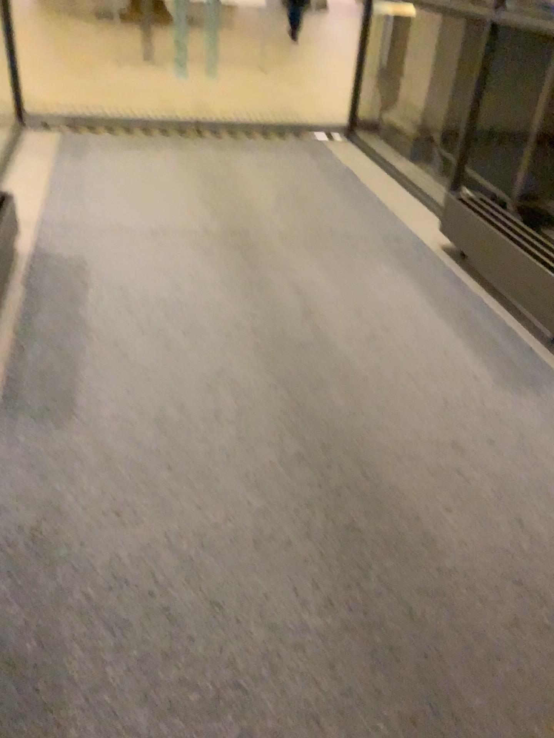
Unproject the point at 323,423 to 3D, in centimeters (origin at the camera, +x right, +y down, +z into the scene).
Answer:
(16, 22, 214)

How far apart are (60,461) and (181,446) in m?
0.37

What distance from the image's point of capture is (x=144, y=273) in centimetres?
302

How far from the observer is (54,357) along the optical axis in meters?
2.36

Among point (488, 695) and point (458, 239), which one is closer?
point (488, 695)

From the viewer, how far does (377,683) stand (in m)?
1.37

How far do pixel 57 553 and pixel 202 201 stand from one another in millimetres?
2829

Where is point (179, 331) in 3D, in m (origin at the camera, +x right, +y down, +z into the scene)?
(-0.41, -0.12, 2.58)

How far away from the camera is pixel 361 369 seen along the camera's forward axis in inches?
96.0

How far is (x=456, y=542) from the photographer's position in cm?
173

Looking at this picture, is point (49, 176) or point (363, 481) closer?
point (363, 481)

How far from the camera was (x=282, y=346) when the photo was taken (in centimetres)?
255

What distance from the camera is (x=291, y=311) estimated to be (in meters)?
2.81

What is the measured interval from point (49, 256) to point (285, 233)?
1331mm

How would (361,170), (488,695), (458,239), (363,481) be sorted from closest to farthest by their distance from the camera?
(488,695)
(363,481)
(458,239)
(361,170)

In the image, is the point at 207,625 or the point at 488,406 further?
the point at 488,406

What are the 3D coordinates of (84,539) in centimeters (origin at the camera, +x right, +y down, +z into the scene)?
(-52, 48, 165)

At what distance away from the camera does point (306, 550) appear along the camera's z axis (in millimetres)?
1671

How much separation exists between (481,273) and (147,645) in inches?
97.0

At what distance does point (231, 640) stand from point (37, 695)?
1.40 ft

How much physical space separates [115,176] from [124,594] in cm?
342

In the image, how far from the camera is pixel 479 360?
8.36 ft

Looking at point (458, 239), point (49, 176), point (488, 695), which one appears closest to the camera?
point (488, 695)
